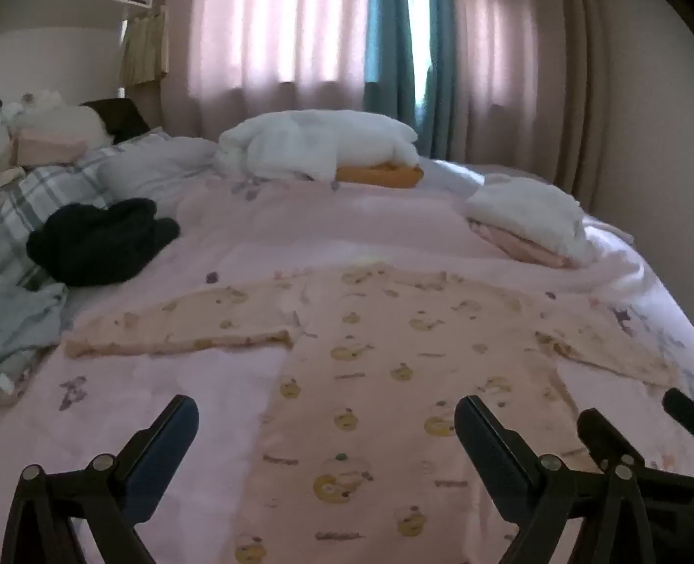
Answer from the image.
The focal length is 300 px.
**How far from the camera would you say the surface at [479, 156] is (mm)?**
1190 millimetres

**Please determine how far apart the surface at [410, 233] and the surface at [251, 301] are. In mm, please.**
330 millimetres

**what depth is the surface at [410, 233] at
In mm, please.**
575 millimetres

